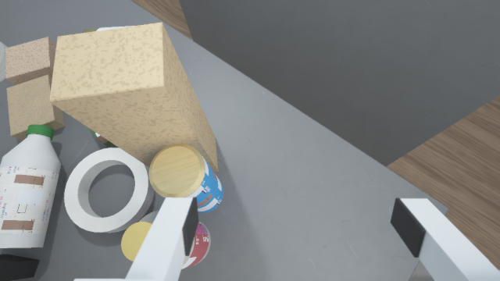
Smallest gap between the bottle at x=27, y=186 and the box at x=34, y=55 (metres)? 0.10
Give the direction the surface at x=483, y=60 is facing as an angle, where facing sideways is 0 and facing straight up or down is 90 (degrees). 0
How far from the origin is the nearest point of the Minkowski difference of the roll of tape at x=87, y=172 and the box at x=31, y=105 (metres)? 0.08
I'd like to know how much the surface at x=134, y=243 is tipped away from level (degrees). 0
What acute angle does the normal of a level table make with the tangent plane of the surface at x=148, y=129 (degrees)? 0
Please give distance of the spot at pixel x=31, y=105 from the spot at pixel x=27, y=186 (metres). 0.14
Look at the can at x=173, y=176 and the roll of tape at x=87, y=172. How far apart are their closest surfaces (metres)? 0.04
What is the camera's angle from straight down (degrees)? 20
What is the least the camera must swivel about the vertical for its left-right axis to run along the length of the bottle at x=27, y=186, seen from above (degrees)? 89
